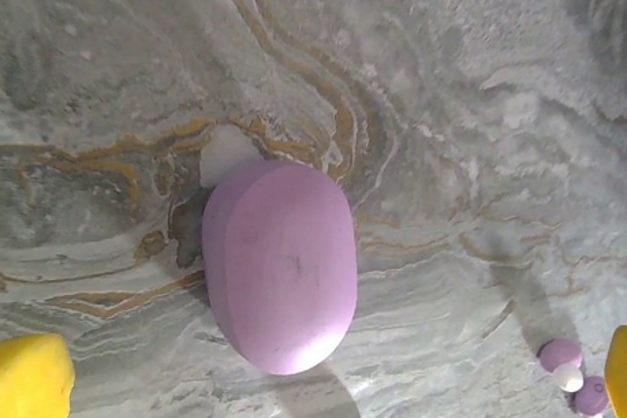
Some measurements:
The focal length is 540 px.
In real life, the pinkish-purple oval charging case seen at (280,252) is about 5.8 centimetres long.
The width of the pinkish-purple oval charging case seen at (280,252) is 4.2 centimetres.
